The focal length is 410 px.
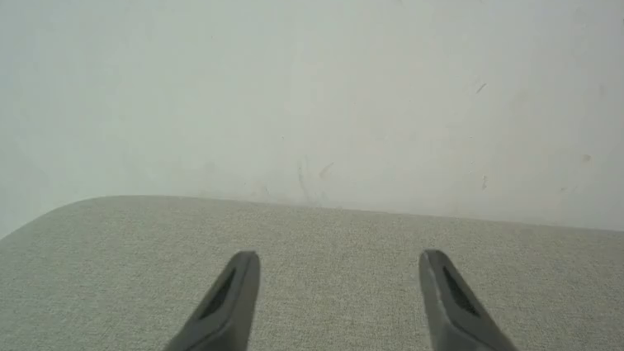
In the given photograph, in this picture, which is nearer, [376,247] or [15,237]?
[376,247]

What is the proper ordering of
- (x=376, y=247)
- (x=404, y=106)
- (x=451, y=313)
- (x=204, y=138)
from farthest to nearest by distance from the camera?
(x=204, y=138) > (x=404, y=106) > (x=376, y=247) > (x=451, y=313)

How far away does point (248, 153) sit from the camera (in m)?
0.628

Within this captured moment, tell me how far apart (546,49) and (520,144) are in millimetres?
122

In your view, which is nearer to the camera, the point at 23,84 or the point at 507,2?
the point at 507,2

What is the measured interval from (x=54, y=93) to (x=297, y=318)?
0.572 metres

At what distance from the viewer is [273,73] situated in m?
0.565

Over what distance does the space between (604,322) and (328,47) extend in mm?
423

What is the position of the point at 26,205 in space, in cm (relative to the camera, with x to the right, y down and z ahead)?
(-51.0, 5.5, 77.7)

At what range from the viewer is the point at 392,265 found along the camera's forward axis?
34.8 cm

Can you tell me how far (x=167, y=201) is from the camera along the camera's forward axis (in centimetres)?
51.5

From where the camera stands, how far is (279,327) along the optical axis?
0.921 feet

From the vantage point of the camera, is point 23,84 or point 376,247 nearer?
point 376,247

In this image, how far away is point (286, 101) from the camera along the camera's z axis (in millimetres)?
578

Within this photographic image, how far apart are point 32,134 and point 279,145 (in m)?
0.412

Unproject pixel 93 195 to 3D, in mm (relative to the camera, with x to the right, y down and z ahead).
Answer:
(-367, 35, 729)

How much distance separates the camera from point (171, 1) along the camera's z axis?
0.556 meters

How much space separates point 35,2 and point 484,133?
0.637 m

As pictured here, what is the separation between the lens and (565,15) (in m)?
0.452

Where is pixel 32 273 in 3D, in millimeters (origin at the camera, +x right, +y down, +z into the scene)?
(-247, 88, 379)

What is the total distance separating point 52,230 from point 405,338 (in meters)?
0.400

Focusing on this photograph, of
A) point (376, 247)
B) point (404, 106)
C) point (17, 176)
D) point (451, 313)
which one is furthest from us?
point (17, 176)

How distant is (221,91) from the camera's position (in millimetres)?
595
